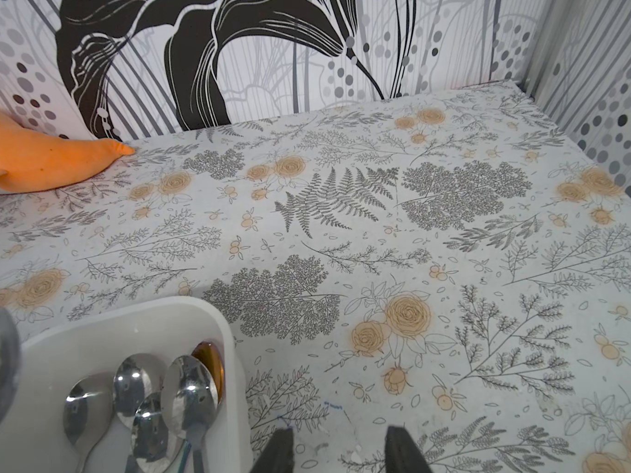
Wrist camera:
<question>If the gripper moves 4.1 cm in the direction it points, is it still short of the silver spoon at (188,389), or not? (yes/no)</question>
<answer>Yes.</answer>
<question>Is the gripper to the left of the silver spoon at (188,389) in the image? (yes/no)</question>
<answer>No.</answer>
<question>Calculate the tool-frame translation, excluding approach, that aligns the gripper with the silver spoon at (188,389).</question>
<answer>Left: 10.8 cm, then down: 8.2 cm.</answer>
